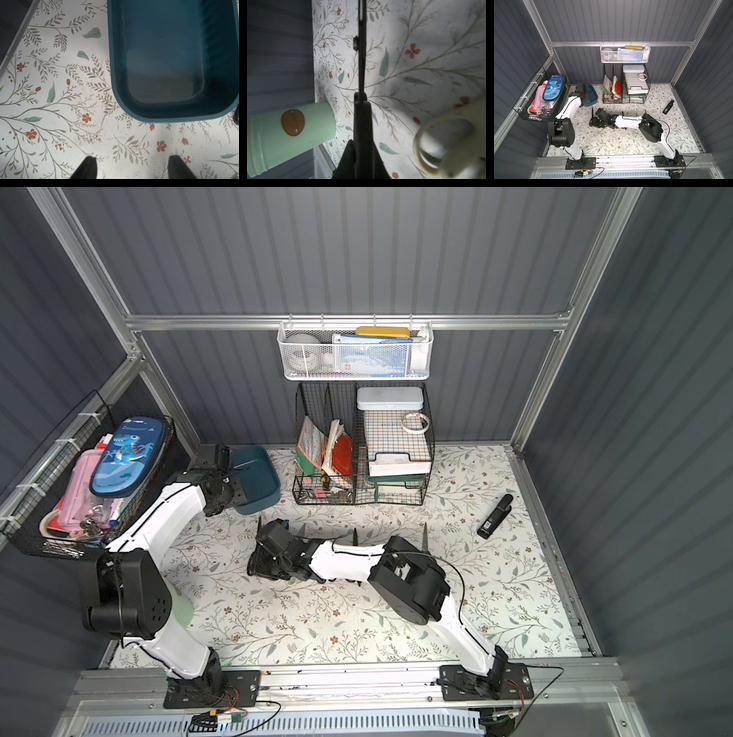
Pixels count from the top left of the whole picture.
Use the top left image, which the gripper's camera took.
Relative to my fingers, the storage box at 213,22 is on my right.
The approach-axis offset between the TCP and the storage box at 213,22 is 0.17 m.
